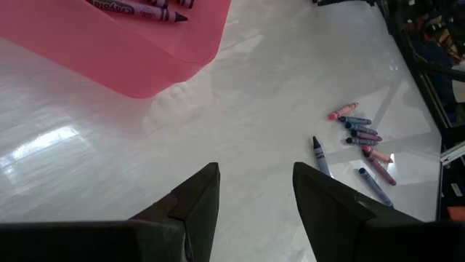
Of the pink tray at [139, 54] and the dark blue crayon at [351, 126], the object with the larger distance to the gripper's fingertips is the dark blue crayon.
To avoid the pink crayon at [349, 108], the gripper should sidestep left.
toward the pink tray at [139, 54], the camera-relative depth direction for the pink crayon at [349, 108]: closer
